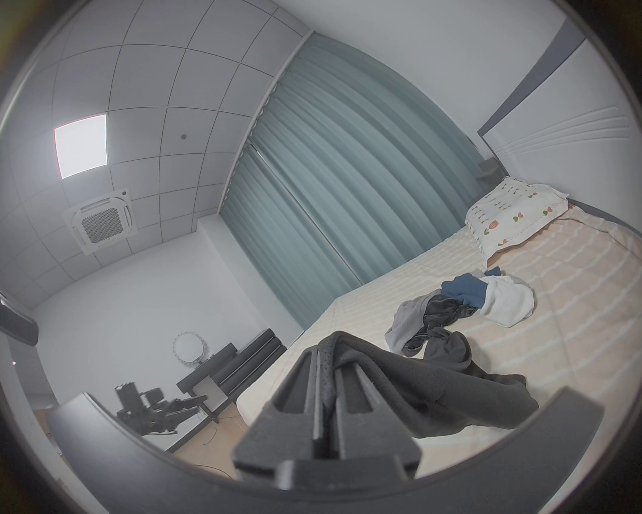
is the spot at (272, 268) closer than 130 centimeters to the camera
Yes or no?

no

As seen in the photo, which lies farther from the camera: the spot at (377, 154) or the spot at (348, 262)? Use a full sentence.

Of the pair the spot at (377, 154) and the spot at (348, 262), the one farther out is the spot at (348, 262).

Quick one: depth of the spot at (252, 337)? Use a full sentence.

From the lens, the spot at (252, 337) is about 278 centimeters away.

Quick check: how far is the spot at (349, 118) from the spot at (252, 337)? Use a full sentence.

The spot at (349, 118) and the spot at (252, 337) sit about 341 centimeters from each other.

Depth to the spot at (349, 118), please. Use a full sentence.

Along the camera's viewing axis, the spot at (349, 118) is 137 centimeters out.

